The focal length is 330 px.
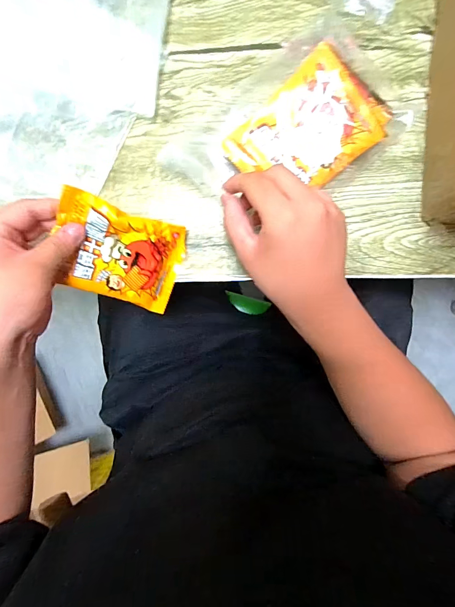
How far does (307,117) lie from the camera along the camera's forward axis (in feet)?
0.967

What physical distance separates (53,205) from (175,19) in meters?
0.224

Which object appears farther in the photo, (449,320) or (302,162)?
(449,320)

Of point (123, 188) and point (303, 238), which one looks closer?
point (303, 238)

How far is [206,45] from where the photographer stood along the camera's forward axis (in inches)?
12.78

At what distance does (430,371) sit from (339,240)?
1.091 m

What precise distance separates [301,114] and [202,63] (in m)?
0.119

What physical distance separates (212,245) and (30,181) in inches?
7.87

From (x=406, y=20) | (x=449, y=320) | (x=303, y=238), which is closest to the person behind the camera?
(x=303, y=238)

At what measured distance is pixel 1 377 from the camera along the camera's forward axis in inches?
10.33

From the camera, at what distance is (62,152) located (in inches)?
13.30

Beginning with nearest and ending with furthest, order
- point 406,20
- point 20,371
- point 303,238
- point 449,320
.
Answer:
point 303,238 → point 20,371 → point 406,20 → point 449,320

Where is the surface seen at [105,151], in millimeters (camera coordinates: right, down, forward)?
(-125, -156, 337)

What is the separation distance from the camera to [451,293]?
1.026 m

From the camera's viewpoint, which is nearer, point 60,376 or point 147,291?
point 147,291

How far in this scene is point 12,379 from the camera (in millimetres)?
273

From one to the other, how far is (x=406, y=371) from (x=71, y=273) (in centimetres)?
32.5

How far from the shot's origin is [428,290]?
1023mm

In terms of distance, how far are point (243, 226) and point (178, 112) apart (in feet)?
0.505

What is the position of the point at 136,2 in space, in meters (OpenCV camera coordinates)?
(-0.089, -0.294, 0.322)

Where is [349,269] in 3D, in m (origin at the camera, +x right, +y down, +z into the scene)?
(0.124, -0.035, 0.335)

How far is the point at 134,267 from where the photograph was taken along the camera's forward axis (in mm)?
317

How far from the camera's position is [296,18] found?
0.321 m
